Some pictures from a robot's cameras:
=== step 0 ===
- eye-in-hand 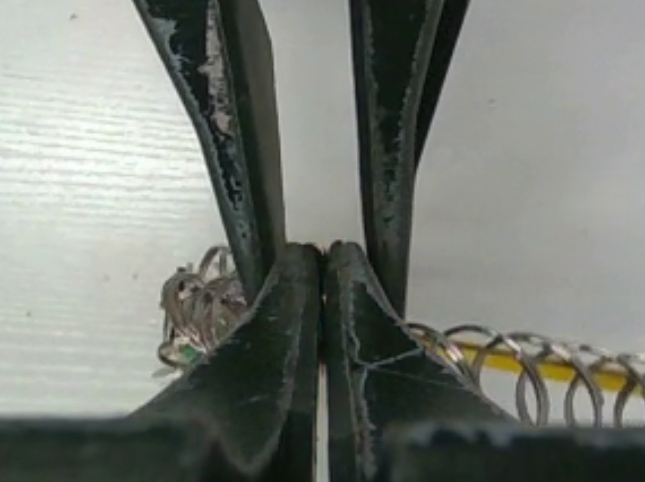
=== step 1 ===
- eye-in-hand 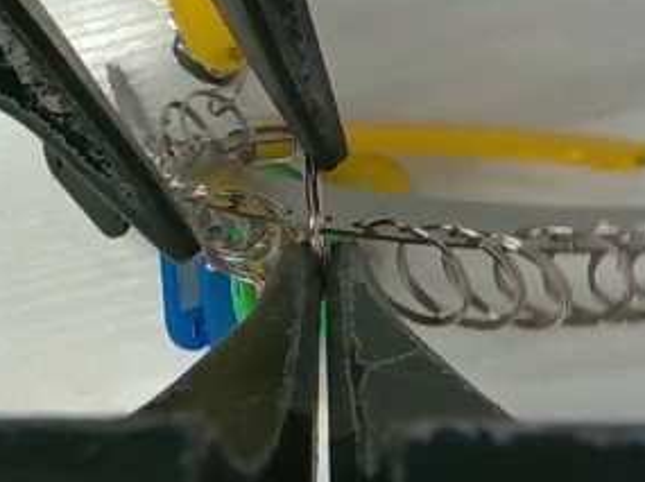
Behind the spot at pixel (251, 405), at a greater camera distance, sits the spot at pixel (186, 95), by 0.151 metres.
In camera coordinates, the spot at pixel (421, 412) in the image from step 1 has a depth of 0.081 metres.
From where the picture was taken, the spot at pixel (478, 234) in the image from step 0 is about 0.314 metres away.
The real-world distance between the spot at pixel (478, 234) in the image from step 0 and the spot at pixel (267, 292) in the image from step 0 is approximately 0.206 metres.
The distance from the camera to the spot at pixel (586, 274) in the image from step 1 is 0.228 metres.
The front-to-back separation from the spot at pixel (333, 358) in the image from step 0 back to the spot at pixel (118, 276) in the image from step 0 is 0.210 metres.
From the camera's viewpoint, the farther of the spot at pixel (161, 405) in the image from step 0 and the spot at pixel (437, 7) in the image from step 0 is the spot at pixel (437, 7) in the image from step 0.
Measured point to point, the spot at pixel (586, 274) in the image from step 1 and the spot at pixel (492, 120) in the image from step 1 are 0.047 metres apart.
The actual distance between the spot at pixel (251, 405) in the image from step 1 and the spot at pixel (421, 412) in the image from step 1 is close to 0.015 metres.
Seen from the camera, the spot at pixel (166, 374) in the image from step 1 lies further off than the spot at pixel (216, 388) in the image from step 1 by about 0.150 metres.
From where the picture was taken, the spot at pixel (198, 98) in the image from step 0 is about 0.130 metres away.
